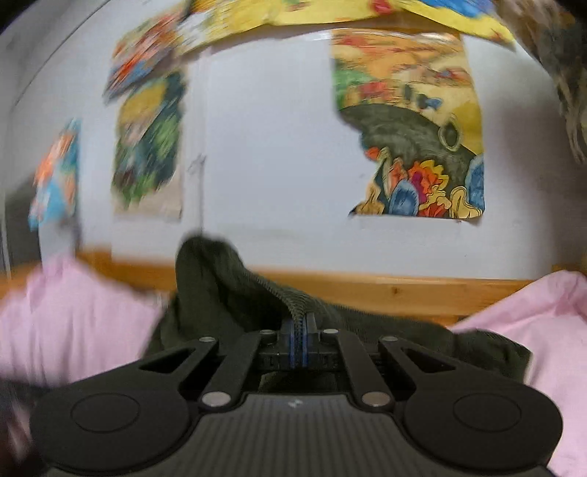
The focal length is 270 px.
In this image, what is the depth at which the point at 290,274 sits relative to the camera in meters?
0.426

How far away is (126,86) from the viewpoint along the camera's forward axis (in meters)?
0.534

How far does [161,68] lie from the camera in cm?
49.7

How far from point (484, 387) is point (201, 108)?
2.000 feet

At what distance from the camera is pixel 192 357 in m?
0.074

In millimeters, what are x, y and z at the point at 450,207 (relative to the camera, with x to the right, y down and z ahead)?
(256, -80, 402)

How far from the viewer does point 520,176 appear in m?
0.348

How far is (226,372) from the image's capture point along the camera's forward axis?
0.067 metres

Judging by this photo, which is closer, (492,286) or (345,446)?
(345,446)

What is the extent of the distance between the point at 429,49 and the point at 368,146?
0.240m

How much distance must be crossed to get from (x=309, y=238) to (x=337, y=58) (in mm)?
343

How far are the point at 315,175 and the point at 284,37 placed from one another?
1.004 feet

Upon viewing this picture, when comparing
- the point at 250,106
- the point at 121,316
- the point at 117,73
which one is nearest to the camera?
the point at 121,316

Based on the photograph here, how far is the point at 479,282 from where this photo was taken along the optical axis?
339mm

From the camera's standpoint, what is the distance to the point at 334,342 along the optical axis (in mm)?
95

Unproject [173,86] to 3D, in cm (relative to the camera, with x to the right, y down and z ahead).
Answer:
(-28.9, -39.4, 49.7)

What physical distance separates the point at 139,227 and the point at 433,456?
695 mm

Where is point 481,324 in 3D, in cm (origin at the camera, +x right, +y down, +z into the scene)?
(25.1, 9.4, 30.3)

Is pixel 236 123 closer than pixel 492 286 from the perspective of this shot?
No

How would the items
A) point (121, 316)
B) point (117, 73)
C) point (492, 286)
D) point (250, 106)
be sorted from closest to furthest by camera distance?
1. point (492, 286)
2. point (121, 316)
3. point (250, 106)
4. point (117, 73)

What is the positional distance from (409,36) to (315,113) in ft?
0.821

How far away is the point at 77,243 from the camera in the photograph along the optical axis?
2.256 feet

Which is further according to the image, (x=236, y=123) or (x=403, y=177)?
(x=236, y=123)
